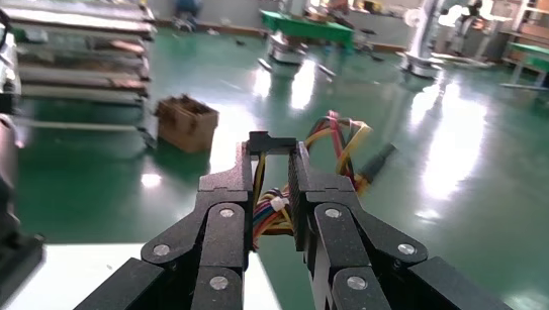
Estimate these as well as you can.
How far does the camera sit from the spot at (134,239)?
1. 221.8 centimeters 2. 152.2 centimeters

1

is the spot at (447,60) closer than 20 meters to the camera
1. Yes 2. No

1

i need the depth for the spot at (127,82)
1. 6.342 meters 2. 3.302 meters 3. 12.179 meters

2

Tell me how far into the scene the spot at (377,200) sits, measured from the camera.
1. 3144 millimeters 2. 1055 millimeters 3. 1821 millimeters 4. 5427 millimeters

1

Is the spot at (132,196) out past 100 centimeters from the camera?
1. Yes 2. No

1

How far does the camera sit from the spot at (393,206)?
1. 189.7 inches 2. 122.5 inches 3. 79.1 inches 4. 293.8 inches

2

